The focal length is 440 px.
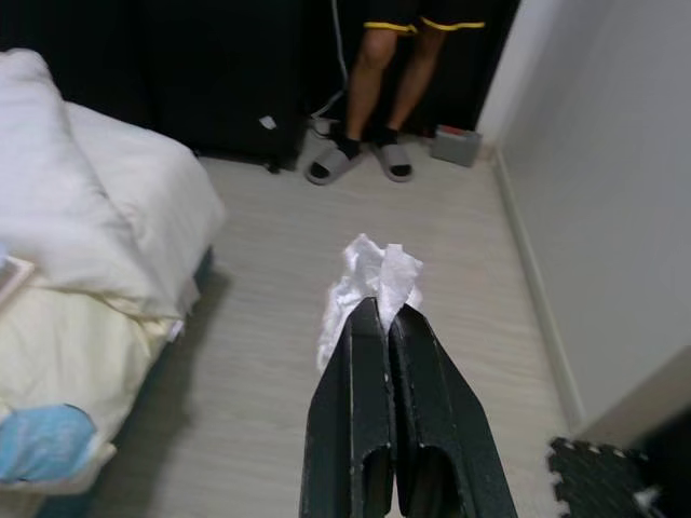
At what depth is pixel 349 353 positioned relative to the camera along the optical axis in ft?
0.265

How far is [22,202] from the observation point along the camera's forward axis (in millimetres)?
585

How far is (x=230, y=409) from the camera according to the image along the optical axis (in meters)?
0.954

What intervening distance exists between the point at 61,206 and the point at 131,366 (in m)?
0.239

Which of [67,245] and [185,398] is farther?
[185,398]

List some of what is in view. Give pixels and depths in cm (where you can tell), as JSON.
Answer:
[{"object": "pale wood-look floor", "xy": [269, 324]}, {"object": "crumpled white tissue", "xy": [367, 283], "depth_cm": 11.2}]

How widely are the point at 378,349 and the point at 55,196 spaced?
0.666 metres

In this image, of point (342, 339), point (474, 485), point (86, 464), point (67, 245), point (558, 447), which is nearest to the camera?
point (474, 485)

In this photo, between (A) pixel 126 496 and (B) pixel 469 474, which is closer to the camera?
(B) pixel 469 474

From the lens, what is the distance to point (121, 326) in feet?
1.864

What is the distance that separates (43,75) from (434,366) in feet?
3.355

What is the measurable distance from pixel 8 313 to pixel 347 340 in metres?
0.576

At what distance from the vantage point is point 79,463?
1.585ft

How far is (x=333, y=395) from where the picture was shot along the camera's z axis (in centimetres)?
7.5

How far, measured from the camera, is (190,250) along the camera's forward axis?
796 mm

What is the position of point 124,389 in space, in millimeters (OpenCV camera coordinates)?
(-277, 164, 542)

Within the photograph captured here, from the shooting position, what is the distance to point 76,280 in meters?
0.544

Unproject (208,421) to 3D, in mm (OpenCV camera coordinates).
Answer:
(-295, 350, 929)
